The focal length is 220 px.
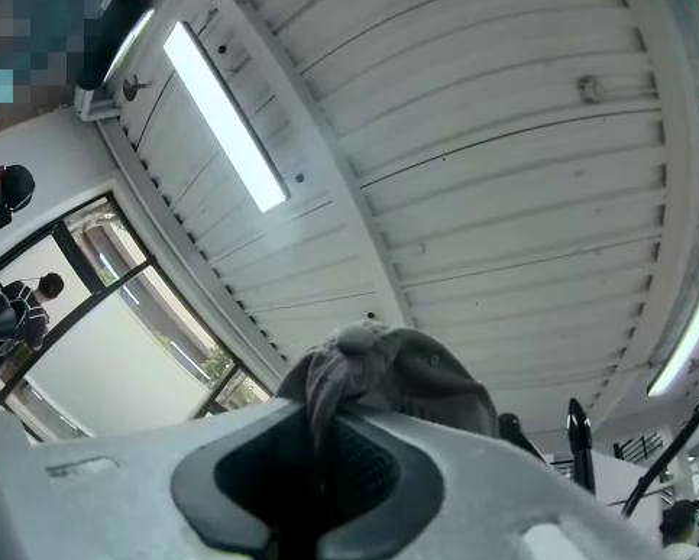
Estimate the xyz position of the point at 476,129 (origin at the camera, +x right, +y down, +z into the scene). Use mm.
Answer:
(608, -698, 856)

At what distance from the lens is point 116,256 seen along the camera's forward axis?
5.160ft

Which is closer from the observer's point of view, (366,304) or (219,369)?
(366,304)

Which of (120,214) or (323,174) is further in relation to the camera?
(120,214)

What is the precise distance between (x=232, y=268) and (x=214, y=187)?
81.1 cm

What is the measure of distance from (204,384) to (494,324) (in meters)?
2.959

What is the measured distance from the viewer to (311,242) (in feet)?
4.933

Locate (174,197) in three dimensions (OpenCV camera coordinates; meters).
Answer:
(-1.672, -0.842, 1.652)

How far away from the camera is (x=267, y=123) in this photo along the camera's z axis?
3.595ft

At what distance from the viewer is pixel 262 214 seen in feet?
4.885

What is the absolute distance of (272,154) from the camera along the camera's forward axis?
3.946ft

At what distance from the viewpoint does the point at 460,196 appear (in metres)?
1.059

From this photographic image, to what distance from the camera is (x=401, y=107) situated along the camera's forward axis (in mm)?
907

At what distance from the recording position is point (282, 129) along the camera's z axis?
1.101 m

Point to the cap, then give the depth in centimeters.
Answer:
[408, 374], 11.4 centimeters

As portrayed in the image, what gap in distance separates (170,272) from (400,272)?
2.268 metres

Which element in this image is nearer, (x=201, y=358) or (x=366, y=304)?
(x=366, y=304)

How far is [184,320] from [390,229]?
7.842 feet
